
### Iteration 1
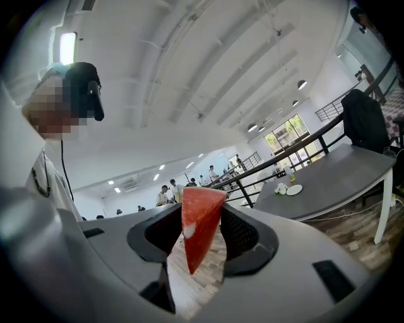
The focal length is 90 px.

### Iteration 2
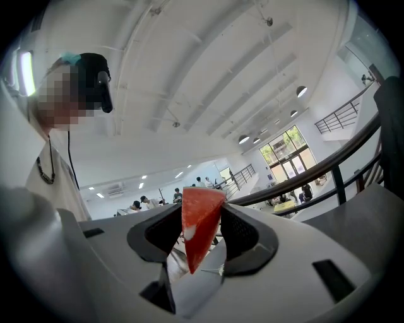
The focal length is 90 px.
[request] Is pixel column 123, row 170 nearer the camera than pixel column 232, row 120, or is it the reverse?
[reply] pixel column 123, row 170
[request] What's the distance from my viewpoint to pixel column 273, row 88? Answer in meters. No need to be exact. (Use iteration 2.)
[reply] 3.3 metres
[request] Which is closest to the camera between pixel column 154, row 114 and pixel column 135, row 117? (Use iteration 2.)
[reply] pixel column 135, row 117
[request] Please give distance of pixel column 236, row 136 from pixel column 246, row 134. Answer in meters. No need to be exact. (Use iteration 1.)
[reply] 1.6 metres
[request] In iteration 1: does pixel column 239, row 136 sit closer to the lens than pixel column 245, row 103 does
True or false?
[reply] false
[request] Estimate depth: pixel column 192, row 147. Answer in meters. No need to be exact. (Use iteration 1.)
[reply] 3.5 metres
